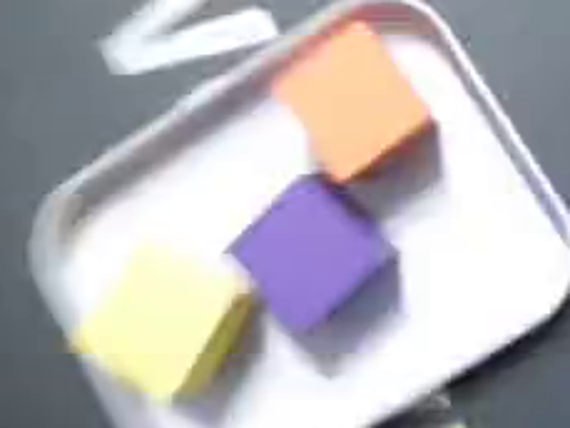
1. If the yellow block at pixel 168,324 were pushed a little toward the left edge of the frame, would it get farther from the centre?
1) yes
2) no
1
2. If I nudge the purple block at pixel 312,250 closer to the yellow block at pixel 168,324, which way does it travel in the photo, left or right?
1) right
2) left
2
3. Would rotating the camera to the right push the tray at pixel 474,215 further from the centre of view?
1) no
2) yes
1
